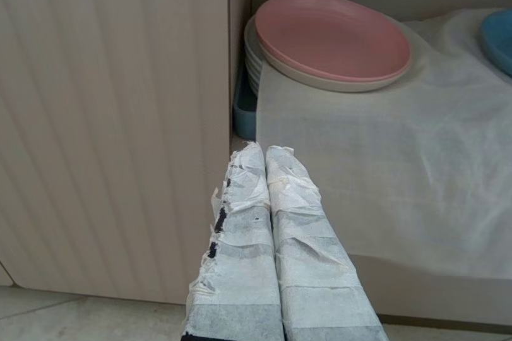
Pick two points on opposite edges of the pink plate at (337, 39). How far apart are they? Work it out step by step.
True size ~ 19.5 cm
Endpoints: (255, 22), (410, 54)
Size in the image = sqrt((410 - 255)**2 + (54 - 22)**2) = 158 px
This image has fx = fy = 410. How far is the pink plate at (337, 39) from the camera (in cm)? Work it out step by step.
Depth = focal length * true size / size in the image = 410 * 19.5 / 158 = 50.6 cm
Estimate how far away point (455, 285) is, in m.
0.652
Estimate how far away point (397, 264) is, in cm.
62.3
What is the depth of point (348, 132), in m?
0.473
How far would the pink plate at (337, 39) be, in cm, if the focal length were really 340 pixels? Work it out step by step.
Depth = focal length * true size / size in the image = 340 * 19.5 / 158 = 42.0 cm
